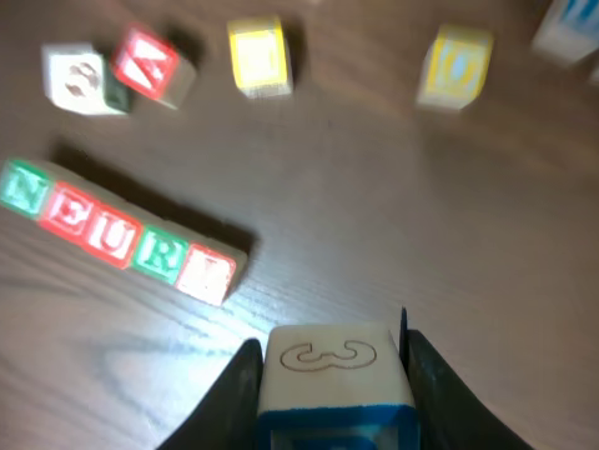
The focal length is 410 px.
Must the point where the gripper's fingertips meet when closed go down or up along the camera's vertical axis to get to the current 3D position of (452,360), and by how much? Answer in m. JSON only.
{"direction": "down", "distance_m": 0.055}

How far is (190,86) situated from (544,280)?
26.1 centimetres

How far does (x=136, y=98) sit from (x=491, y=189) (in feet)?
0.777

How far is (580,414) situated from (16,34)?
1.472 ft

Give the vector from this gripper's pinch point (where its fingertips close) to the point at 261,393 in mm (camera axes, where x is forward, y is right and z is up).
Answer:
(-21, -13, 4)

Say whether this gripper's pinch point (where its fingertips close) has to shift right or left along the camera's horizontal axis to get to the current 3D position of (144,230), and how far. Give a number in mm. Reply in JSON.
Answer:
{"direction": "left", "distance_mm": 98}

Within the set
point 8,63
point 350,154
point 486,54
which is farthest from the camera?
point 8,63

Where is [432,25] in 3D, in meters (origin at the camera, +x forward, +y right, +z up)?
(0.245, 0.083, 0.124)

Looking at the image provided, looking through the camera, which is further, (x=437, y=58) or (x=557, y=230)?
(x=557, y=230)

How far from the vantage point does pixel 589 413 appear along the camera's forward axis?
0.253 m

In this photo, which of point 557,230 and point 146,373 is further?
point 146,373

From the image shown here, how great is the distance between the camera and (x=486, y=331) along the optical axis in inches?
10.12

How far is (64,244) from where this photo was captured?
0.935 feet

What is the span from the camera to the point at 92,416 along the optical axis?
0.293 meters

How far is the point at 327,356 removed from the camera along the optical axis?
0.083 metres

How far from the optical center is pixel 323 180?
0.261 metres

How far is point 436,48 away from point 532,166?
9.8 centimetres

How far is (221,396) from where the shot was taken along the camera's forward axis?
69mm

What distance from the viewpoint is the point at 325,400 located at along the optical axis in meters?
0.070

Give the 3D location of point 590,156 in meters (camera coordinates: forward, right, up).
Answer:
(0.241, 0.183, 0.043)

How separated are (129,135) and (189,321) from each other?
13.0 cm

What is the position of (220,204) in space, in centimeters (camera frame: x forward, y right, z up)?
(27.0, -5.2, 1.4)

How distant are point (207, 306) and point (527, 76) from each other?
0.830ft

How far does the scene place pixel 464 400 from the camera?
6.3cm

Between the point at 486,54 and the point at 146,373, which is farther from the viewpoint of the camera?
the point at 146,373

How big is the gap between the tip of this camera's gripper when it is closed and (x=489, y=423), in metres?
0.043

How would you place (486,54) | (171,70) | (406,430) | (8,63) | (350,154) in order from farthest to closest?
(8,63) → (350,154) → (171,70) → (486,54) → (406,430)
